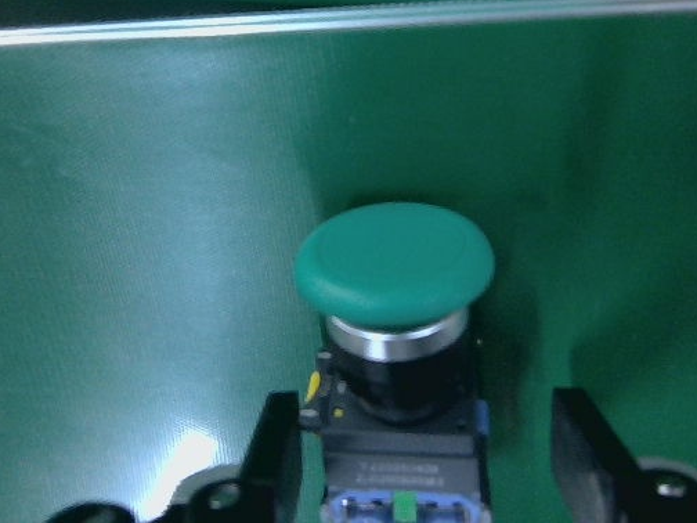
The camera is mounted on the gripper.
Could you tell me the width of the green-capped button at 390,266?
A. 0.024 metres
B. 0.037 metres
B
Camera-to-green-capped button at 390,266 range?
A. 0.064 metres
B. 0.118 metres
B
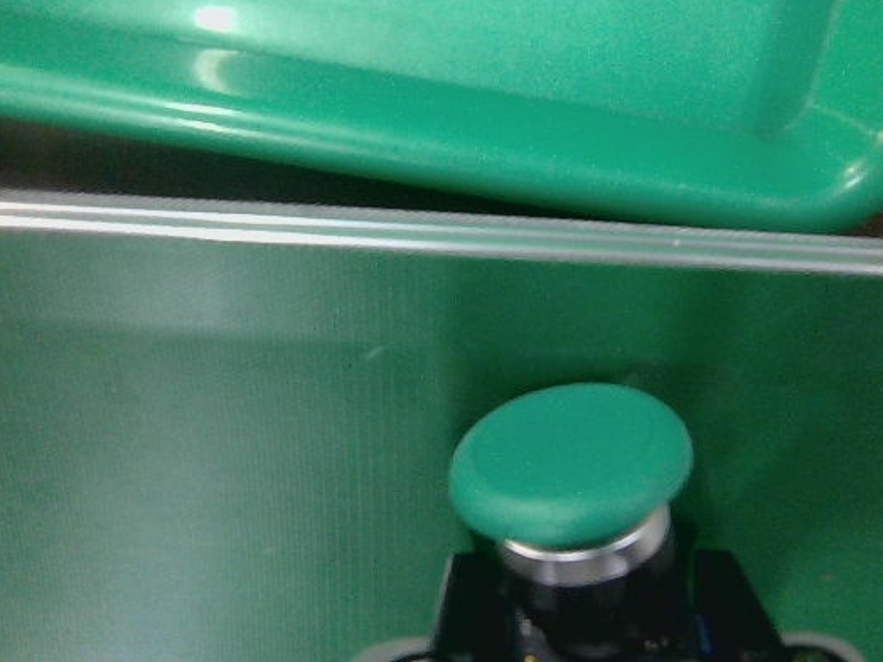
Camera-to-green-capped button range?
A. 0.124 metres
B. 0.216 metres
A
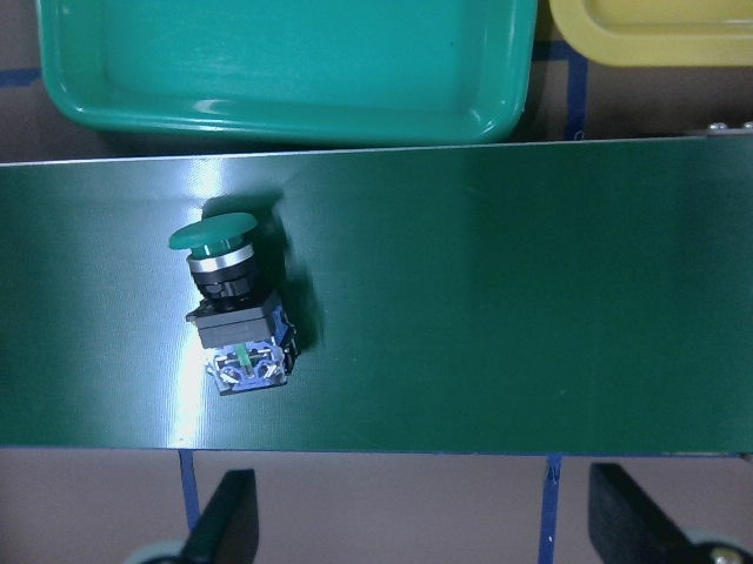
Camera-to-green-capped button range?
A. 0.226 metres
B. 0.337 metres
A
